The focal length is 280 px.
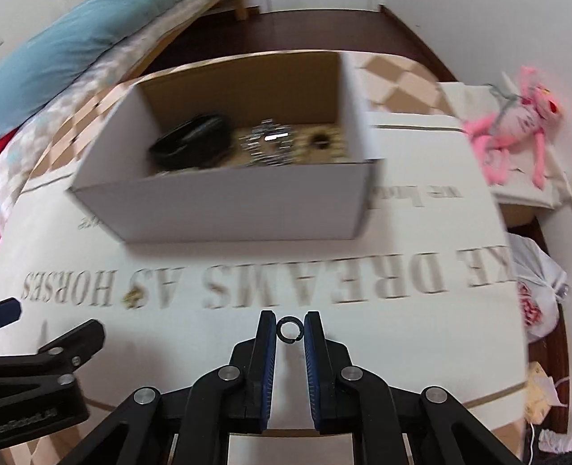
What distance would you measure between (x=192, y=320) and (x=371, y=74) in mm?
310

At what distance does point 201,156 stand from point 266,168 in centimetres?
10.8

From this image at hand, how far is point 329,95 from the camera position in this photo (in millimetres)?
205

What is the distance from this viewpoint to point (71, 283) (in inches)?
7.08

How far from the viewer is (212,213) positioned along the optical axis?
0.504 feet

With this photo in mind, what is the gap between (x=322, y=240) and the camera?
177mm

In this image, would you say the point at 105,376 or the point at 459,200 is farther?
the point at 459,200

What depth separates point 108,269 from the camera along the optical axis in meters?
0.183

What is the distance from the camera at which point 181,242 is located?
18.7cm

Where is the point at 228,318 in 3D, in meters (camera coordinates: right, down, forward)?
(-0.034, 0.051, 0.157)

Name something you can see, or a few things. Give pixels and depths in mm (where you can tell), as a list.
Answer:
- open white cardboard box (224, 208): 148 mm
- plastic bag (537, 289)
- pink plush toy (515, 136)
- small black ring (289, 330)
- blue quilt (68, 48)
- black band (193, 145)

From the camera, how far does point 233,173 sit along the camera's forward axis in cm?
12.2

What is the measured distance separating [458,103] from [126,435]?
87.3cm

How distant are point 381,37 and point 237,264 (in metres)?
1.799

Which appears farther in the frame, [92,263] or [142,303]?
[92,263]

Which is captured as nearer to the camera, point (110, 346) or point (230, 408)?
point (230, 408)

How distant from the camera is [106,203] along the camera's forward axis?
14.2 cm

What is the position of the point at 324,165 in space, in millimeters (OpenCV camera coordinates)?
(17, -29, 116)
